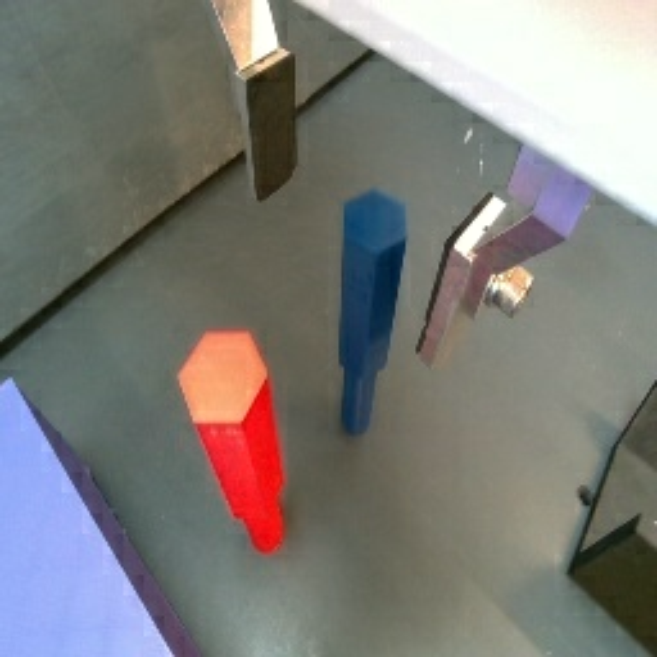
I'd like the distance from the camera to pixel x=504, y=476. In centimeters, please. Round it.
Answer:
19 centimeters, roughly.
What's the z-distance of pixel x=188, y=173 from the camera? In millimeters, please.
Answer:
Estimated at 278 millimeters.
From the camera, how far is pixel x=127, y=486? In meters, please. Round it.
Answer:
Approximately 0.19 meters.
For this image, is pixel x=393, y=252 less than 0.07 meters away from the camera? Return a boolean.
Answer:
False
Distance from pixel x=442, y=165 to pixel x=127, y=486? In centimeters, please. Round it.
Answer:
Looks like 26 centimeters.
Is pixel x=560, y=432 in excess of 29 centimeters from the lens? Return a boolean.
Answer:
False
